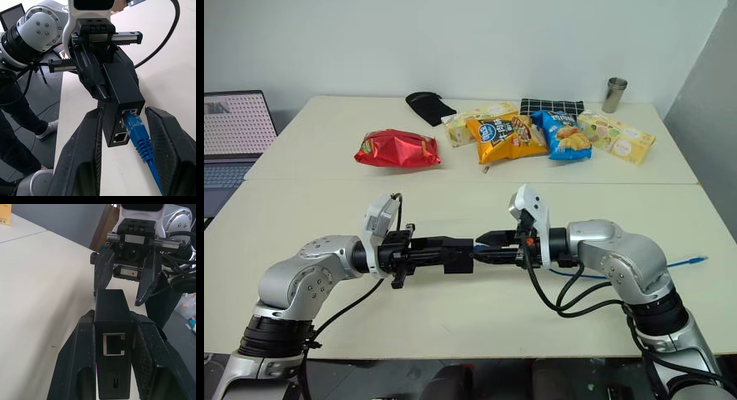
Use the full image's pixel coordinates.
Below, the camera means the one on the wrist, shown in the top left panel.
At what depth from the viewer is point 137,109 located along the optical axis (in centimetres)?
10.0

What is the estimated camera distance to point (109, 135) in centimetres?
11.4

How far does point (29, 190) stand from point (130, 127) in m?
0.349

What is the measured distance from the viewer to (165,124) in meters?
0.071

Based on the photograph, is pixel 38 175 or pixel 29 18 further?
pixel 38 175

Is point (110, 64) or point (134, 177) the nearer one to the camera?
point (110, 64)

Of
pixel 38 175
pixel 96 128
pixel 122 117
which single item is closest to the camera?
pixel 96 128

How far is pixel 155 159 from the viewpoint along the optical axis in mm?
87

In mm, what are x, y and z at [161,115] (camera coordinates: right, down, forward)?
(31, 9, 78)

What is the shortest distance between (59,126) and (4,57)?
0.133 m

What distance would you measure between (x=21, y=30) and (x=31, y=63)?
0.054 metres

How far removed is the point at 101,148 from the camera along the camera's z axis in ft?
0.240

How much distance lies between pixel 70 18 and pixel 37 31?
0.265 feet

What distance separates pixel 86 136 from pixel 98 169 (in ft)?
0.047

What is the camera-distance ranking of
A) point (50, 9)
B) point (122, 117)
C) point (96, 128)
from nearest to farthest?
point (96, 128)
point (122, 117)
point (50, 9)

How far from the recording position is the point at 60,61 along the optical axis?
0.531ft

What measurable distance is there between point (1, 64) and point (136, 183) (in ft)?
0.815

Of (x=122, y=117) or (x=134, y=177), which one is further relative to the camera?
(x=134, y=177)

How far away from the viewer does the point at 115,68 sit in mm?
121

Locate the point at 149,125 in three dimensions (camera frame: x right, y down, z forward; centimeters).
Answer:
(3.0, 1.6, 9.3)

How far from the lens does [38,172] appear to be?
14.44 inches

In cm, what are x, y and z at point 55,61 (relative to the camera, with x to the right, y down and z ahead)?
(-4.2, -3.7, 16.2)

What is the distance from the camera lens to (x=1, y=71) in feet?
0.809
